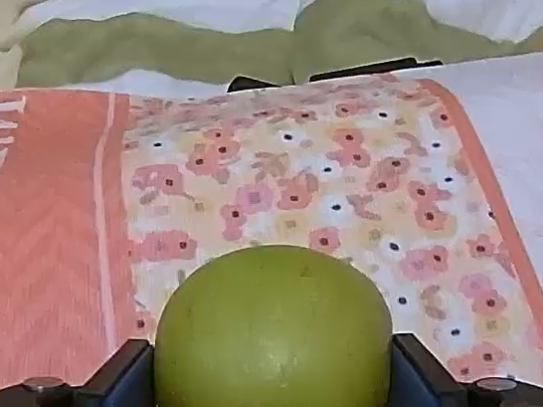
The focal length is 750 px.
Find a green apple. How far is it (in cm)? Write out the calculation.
Position in the image: (271, 348)
Endpoints: (155, 359), (387, 371)
Size in the image = sqrt((387 - 155)**2 + (371 - 359)**2) = 232 px
True size ~ 4.4 cm
Distance from the camera = focal length * true size / size in the image = 750 * 4.4 / 232 = 14.2 cm
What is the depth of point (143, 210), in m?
0.211
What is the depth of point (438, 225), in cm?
20.9
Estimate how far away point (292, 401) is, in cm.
13.0
